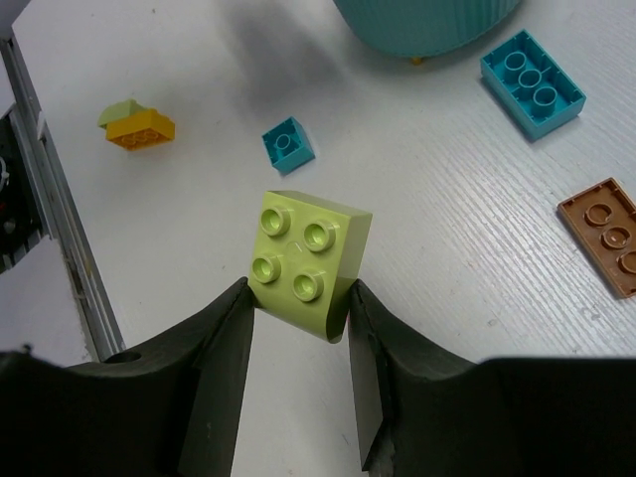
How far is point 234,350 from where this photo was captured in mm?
106

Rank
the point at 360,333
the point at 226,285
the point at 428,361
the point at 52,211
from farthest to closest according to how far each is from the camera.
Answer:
the point at 52,211 > the point at 226,285 > the point at 360,333 > the point at 428,361

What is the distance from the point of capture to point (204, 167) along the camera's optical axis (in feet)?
1.24

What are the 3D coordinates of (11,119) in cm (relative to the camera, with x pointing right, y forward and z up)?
(-43.0, 53.9, 17.4)

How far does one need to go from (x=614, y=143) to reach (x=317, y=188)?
0.20 metres

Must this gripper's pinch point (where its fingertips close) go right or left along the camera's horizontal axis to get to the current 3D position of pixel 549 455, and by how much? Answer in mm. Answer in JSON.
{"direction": "right", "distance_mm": 24}

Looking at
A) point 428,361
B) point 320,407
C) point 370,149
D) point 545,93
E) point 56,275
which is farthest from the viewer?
point 56,275

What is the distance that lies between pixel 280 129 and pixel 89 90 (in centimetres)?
31.6

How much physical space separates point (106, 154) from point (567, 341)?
1.561 feet

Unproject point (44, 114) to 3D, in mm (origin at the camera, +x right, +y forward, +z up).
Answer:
(-369, 518, 175)

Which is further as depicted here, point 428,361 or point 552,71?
point 552,71

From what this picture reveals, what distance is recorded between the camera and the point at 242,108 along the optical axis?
1.215ft

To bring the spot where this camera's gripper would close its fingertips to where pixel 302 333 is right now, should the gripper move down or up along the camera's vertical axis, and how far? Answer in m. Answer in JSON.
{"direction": "down", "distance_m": 0.052}

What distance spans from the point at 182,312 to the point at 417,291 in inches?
8.39

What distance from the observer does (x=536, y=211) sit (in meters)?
0.25

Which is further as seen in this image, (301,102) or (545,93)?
(301,102)

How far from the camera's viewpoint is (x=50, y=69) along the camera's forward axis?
533 mm

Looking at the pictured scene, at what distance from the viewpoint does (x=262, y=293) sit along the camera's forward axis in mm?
130

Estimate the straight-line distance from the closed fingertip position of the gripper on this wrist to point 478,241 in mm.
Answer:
161

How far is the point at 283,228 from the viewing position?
121 millimetres

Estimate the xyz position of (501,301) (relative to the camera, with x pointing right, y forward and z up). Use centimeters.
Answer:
(11.7, 24.8, -3.7)

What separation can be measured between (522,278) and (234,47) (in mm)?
341

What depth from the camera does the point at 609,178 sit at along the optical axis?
0.738 ft

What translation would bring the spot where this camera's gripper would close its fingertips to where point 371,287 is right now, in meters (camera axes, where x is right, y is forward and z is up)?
(0.045, 0.137, -0.015)

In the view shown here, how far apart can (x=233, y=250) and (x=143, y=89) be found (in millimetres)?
239

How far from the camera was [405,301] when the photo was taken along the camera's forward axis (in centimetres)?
27.4
